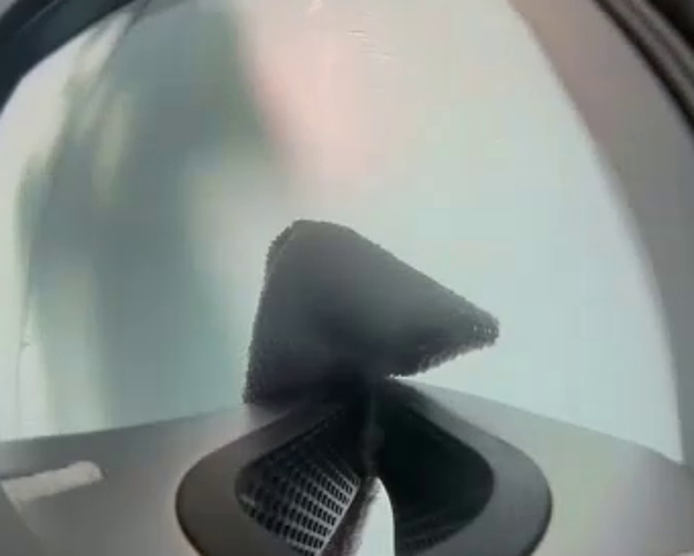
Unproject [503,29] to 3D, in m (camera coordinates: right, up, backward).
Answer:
(0.099, 0.159, -0.144)

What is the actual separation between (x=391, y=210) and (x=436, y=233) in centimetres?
2.3

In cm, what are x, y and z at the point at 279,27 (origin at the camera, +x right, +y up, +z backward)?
(-5.7, 18.9, -18.9)

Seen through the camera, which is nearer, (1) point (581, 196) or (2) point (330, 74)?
(1) point (581, 196)

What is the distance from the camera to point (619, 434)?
0.09 m

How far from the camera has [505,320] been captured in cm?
11.0

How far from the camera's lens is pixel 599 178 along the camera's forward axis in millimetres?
110

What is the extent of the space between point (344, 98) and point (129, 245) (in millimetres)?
155

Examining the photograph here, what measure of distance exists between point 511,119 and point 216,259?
165mm

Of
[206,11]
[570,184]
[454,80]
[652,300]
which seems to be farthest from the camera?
[206,11]

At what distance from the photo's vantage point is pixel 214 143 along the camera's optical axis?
170mm

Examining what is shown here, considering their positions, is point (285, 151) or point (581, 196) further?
point (285, 151)

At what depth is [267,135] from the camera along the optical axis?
0.16 m

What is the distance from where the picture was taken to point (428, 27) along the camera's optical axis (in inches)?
6.18

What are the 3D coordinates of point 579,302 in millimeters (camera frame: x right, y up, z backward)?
(92, -12, -103)

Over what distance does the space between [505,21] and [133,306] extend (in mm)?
290

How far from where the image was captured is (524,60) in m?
0.14

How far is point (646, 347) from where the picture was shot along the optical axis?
0.09 meters

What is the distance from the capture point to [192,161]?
0.561 ft

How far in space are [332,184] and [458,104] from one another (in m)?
0.08

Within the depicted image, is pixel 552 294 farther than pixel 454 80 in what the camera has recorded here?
No

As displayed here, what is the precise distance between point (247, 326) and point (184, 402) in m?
0.05

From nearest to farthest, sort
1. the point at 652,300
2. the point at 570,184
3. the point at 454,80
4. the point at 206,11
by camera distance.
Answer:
the point at 652,300 < the point at 570,184 < the point at 454,80 < the point at 206,11
